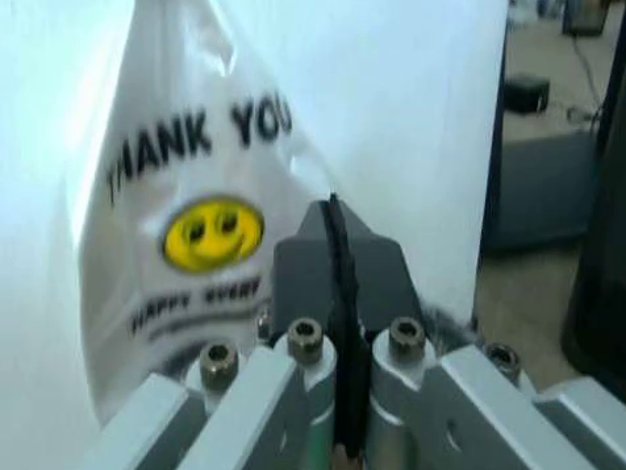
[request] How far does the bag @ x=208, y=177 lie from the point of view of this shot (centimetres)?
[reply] I'd estimate 45 cm.
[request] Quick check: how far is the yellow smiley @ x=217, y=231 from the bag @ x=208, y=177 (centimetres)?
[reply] Looks like 5 cm.
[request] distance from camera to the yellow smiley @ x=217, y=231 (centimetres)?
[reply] The depth is 47 cm.
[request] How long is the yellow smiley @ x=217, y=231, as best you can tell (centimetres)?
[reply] 10 cm, roughly.
